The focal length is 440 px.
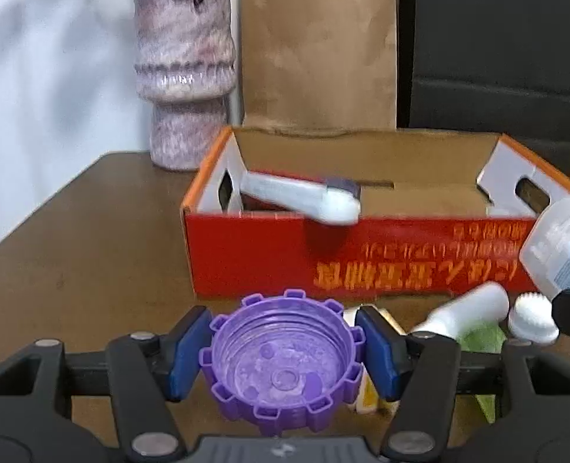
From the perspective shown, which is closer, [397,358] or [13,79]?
[397,358]

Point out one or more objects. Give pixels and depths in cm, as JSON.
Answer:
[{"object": "black bag", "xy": [492, 33], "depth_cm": 44.4}, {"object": "white tube", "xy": [304, 195], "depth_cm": 27.3}, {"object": "white spray bottle", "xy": [463, 309], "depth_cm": 25.5}, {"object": "white cap", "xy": [530, 324], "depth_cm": 25.6}, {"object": "red cardboard box", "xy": [405, 251], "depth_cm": 28.5}, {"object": "purple toothed lid", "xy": [284, 372], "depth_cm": 13.4}]

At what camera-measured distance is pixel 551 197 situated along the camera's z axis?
35.5 centimetres

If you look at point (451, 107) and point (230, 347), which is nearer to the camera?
point (230, 347)

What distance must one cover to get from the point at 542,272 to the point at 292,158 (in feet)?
1.163

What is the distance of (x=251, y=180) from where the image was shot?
0.393 meters

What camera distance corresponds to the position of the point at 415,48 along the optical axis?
0.460 metres

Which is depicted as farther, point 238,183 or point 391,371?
point 238,183

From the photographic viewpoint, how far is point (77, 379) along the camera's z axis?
0.093 metres

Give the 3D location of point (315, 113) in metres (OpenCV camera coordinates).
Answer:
(0.038, -0.149, 0.538)

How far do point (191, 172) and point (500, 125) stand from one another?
395 mm

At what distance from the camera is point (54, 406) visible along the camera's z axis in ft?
0.232

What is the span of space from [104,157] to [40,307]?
0.359 m

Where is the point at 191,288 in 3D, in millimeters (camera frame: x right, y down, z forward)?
(-70, 43, 323)

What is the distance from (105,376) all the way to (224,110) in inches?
19.84

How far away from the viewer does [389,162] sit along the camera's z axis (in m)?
0.488

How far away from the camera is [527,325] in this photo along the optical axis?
25.8 cm

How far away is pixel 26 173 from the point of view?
2.255 feet
